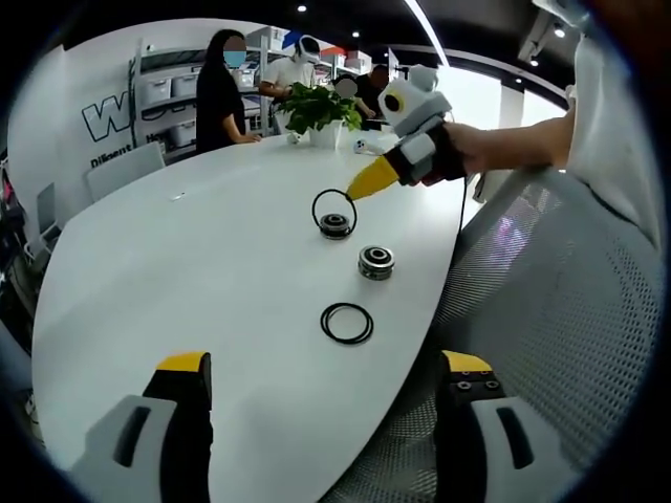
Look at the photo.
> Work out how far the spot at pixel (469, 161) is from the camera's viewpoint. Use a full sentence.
Relative to the camera, the spot at pixel (469, 161) sits at a depth of 8.3 in.
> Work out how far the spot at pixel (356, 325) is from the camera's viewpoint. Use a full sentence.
Relative to the camera, the spot at pixel (356, 325) sits at a depth of 7.6 in.
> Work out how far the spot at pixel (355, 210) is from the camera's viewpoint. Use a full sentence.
Relative to the camera, the spot at pixel (355, 210) sits at a depth of 14.9 in.
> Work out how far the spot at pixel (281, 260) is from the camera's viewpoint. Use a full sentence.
Relative to the camera, the spot at pixel (281, 260) sits at a depth of 10.4 in.
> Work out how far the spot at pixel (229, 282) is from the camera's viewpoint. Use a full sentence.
Relative to the camera, the spot at pixel (229, 282) sits at a depth of 9.0 in.
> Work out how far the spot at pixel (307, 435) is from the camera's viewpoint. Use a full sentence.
Relative to the camera, the spot at pixel (307, 435) sits at a depth of 4.5 in.
